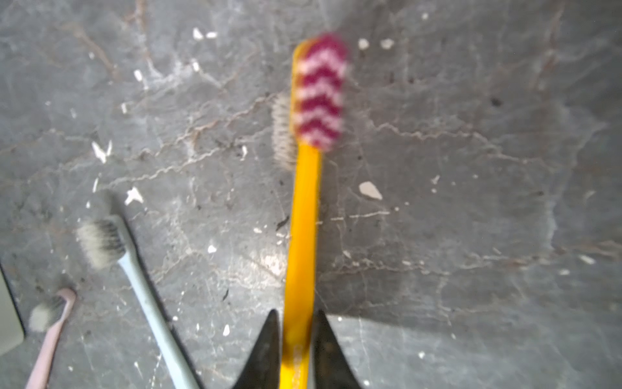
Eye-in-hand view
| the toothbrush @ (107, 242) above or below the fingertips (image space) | above |
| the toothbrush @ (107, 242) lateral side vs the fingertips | left |
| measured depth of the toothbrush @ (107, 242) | 0.11 m |
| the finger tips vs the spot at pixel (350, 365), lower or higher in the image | higher |
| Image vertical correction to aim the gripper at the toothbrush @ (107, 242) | up |
